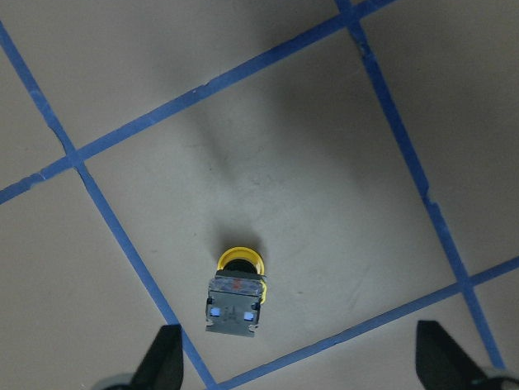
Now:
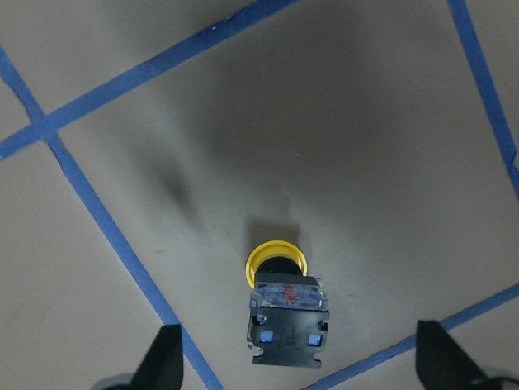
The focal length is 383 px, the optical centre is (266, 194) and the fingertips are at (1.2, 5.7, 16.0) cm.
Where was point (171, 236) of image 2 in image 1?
[163, 240]
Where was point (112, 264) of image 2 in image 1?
[120, 259]
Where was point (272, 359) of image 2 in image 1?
[220, 328]
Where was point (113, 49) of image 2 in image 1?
[124, 105]
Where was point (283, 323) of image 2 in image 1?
[226, 303]
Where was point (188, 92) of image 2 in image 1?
[175, 136]
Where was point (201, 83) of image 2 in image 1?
[185, 130]
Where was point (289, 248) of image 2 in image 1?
[250, 253]
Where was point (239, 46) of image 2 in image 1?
[212, 104]
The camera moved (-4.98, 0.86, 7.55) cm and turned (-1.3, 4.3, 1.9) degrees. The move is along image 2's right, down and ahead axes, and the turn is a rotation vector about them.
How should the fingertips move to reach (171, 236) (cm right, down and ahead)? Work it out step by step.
In image 1: (163, 240)
Lens distortion: small
With the camera's turn undone = (163, 240) rotated by (1.3, -4.3, -1.9) degrees = (133, 236)
Shift in x = 133 - 171 = -38 px
Pixels from centre = 133 - 266 = -133 px
Depth = (focal length · move right - pixels from centre · move ahead) / shift = (383 · (-4.98) - (-133) · 7.55) / (-38) = (-1907.34 - (-1004.15)) / (-38) = -903.19 / (-38) = 23.8 cm
Right of the camera = (x - centre x) · depth / focal length = (171 - 266) · 23.8 / 383 = -5.9 cm
Down from the camera = (y - centre y) · depth / focal length = (236 - 194) · 23.8 / 383 = 2.6 cm
From the fingertips = (right, down, depth) - fingertips = (-5.9, 2.6, 23.8) - (1.2, 5.7, 16.0) = (-7.1, -3.1, 7.8) cm
Between the fingers? no
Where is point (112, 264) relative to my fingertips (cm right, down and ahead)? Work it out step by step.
In image 1: (120, 259)
Lens distortion: small
With the camera's turn undone = (120, 259) rotated by (1.3, -4.3, -1.9) degrees = (89, 257)
Shift in x = 89 - 112 = -23 px
Pixels from centre = 89 - 266 = -177 px
Depth = (focal length · move right - pixels from centre · move ahead) / shift = (383 · (-4.98) - (-177) · 7.55) / (-23) = (-1907.34 - (-1336.35)) / (-23) = -570.99 / (-23) = 24.8 cm
Right of the camera = (x - centre x) · depth / focal length = (112 - 266) · 24.8 / 383 = -10.0 cm
Down from the camera = (y - centre y) · depth / focal length = (264 - 194) · 24.8 / 383 = 4.5 cm
From the fingertips = (right, down, depth) - fingertips = (-10.0, 4.5, 24.8) - (1.2, 5.7, 16.0) = (-11.2, -1.2, 8.8) cm
Between the fingers? no
